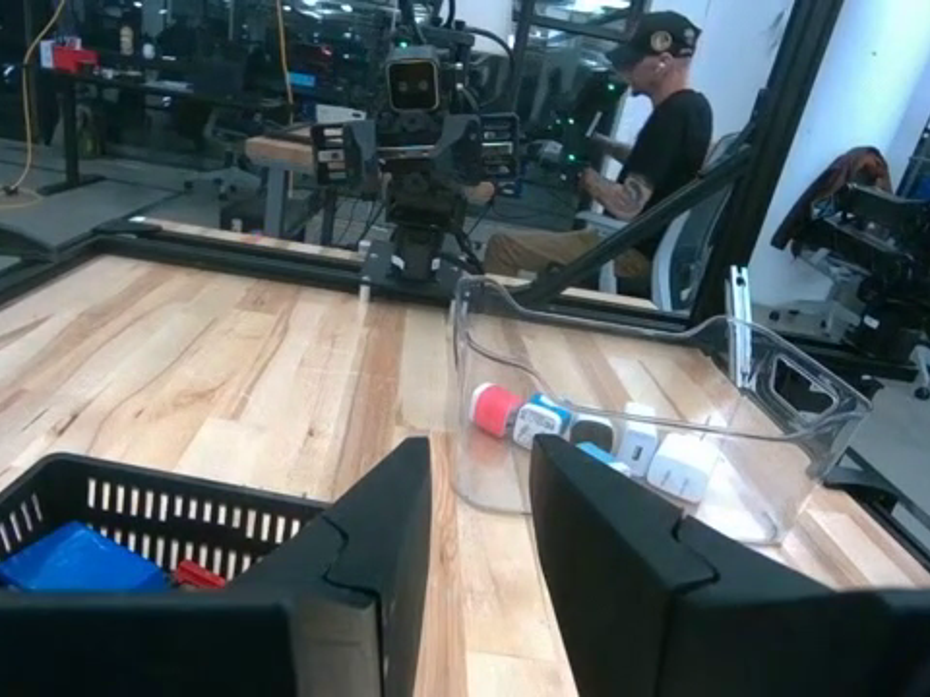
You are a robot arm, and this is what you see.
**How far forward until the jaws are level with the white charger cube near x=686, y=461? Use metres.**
0.259m.

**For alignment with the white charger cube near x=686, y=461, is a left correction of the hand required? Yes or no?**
No.

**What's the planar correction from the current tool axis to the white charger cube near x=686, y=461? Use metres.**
Right: 0.154m; down: 0.146m.

